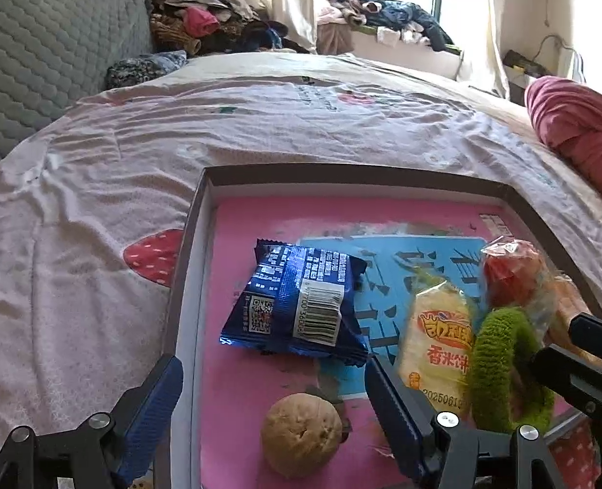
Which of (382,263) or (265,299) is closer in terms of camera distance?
(265,299)

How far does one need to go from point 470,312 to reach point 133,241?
22.7 centimetres

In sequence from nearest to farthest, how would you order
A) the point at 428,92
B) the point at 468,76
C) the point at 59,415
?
the point at 59,415 → the point at 428,92 → the point at 468,76

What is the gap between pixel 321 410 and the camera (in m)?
0.104

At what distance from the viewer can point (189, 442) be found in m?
0.102

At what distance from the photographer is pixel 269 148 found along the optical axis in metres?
0.305

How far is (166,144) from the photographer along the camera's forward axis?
1.008 feet

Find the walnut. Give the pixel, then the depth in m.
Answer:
(301, 434), 0.096 m

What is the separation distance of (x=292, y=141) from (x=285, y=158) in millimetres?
53

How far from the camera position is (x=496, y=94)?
1.954 metres

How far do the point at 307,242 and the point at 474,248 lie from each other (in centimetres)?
14.1

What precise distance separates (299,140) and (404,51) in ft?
8.503

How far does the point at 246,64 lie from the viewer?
889 millimetres

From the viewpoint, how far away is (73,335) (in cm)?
13.8

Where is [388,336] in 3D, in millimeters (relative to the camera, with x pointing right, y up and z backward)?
(50, -50, -159)

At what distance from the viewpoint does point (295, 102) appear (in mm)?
442

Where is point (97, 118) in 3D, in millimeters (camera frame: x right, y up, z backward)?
(-340, 231, -402)

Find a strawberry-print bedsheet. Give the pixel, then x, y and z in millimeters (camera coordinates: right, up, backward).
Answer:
[51,256], at (-198, -4, -181)

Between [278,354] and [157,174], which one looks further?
[157,174]
